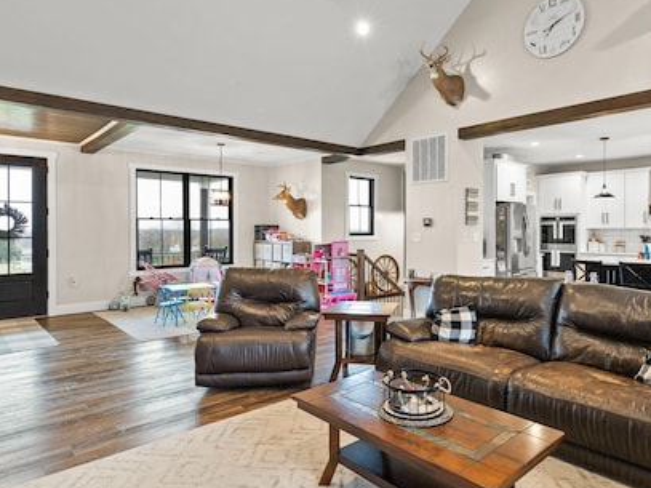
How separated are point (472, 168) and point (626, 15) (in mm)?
2270

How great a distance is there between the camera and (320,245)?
8110 millimetres

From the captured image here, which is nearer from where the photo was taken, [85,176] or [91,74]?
[91,74]

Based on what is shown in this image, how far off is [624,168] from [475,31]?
4.64 meters

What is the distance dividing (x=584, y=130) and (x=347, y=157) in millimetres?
3554

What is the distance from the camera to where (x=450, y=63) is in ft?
17.8

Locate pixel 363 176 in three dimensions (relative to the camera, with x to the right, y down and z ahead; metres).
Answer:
(0.79, -1.32, 8.83)

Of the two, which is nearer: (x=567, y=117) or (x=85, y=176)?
(x=567, y=117)

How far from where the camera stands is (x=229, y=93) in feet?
17.3

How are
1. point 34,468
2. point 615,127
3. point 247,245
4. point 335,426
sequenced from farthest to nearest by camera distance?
point 247,245, point 615,127, point 34,468, point 335,426

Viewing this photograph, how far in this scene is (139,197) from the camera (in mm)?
8370

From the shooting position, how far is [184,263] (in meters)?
8.75

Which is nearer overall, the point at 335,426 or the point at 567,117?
the point at 335,426

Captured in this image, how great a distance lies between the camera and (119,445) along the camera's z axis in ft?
10.1

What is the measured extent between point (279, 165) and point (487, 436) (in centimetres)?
783

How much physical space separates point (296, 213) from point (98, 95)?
4.25 metres

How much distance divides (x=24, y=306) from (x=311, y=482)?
6480 mm

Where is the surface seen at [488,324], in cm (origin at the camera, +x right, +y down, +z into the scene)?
(129, 63, 347)

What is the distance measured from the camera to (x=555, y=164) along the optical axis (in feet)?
28.1

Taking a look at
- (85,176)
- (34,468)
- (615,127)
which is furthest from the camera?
(85,176)

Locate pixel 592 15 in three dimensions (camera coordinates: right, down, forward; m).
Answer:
(2.57, -2.20, 4.01)

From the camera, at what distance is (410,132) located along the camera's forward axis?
6.10 m

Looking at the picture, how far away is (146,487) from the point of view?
2.57 meters
